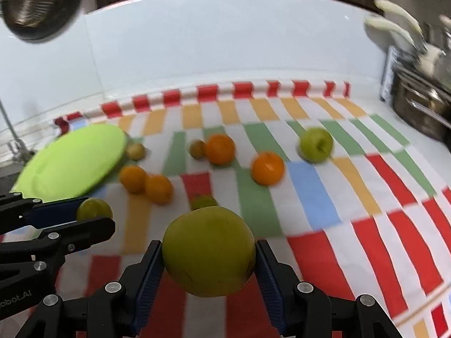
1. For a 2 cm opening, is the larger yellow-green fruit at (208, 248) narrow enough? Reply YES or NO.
NO
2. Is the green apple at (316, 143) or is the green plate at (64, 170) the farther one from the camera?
The green plate is further.
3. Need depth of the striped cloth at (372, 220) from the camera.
About 20.1 cm.
